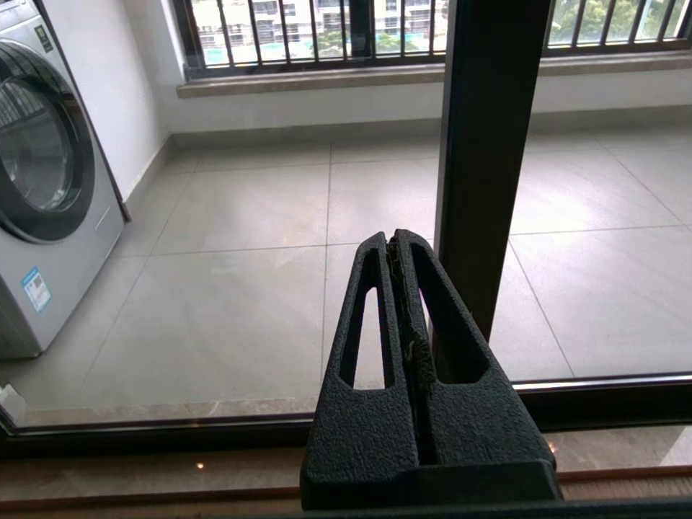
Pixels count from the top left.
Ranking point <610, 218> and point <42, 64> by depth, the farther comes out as point <610, 218>.
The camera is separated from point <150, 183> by 1.86 m.
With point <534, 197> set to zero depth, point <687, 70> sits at 0.27 m.
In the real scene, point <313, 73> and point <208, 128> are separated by 0.56 m, point to point.
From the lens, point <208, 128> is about 2.20 m away.
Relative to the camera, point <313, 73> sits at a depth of 2.14 m.
